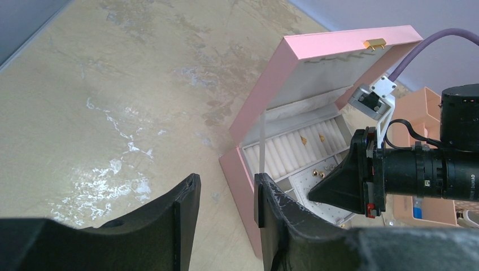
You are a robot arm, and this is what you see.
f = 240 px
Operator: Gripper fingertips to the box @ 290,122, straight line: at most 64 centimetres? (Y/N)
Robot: Y
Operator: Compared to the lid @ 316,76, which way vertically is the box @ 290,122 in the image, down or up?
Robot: down
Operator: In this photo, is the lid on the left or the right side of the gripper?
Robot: right
